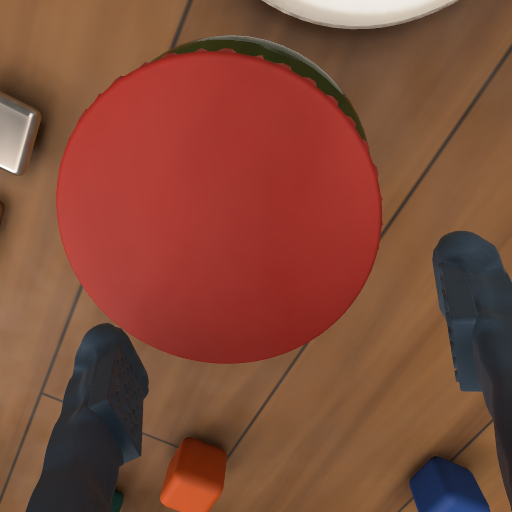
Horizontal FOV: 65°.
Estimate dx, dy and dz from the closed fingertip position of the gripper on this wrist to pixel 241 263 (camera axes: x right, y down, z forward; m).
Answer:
(-0.010, -0.018, -0.049)

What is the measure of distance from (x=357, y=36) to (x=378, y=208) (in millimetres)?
139

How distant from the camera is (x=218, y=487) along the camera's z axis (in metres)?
0.259

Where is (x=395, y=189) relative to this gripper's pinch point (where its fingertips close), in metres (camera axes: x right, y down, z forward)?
(0.066, -0.055, 0.075)

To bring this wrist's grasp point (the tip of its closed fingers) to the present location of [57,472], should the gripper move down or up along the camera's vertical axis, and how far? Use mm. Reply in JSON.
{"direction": "down", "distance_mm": 27}

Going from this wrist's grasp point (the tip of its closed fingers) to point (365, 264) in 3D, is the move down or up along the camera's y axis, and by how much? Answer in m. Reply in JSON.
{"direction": "up", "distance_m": 0.018}

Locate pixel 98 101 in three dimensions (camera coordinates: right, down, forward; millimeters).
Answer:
(-29, -28, 73)

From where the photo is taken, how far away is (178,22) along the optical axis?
0.183m

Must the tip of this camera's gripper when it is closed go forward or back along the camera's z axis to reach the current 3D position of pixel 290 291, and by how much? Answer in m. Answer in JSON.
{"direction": "back", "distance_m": 0.047}

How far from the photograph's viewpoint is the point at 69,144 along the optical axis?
3.02 inches

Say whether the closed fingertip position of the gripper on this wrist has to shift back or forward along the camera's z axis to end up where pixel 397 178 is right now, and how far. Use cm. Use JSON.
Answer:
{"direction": "forward", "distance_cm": 7.3}

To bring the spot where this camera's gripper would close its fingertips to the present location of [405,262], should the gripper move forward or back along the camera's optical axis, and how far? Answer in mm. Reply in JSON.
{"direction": "forward", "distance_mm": 92}

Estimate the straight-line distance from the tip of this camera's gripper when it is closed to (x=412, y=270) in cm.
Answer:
12.5

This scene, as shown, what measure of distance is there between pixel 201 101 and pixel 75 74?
0.156m

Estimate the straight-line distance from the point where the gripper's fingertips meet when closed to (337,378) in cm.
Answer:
14.6

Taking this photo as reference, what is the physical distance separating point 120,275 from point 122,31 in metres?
0.150

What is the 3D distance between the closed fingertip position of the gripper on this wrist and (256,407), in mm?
161

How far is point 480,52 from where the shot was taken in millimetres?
183

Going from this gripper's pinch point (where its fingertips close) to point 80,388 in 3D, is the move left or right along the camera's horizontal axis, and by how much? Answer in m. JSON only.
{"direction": "left", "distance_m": 0.057}

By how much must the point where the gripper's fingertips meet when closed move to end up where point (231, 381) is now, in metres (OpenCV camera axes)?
(-0.024, 0.063, 0.130)
